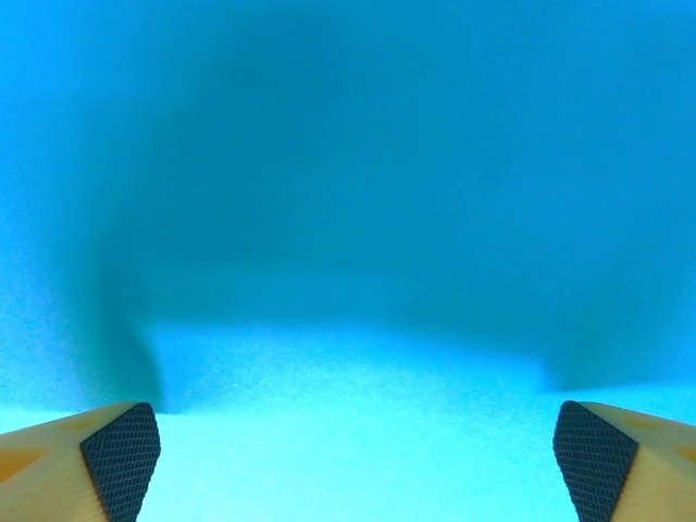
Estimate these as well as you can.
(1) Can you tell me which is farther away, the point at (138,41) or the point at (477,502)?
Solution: the point at (477,502)
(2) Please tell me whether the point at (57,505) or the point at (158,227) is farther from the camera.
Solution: the point at (158,227)
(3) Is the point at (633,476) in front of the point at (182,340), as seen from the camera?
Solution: yes
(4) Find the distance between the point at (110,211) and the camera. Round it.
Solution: 3 in
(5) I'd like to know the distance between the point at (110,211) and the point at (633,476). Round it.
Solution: 4 in
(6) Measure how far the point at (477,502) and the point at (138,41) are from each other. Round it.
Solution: 5 in
